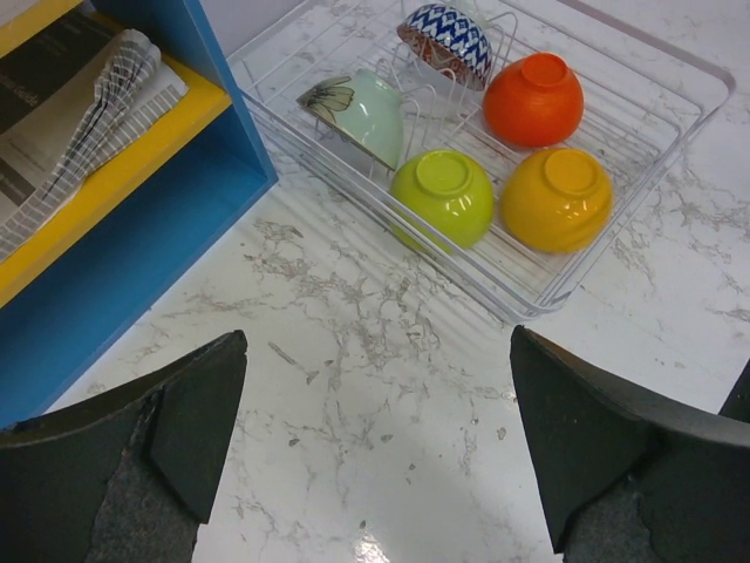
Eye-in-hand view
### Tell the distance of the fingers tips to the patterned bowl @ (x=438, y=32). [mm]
409

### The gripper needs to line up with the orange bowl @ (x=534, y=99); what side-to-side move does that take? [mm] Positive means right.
161

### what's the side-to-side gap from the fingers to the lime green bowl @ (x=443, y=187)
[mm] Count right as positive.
59

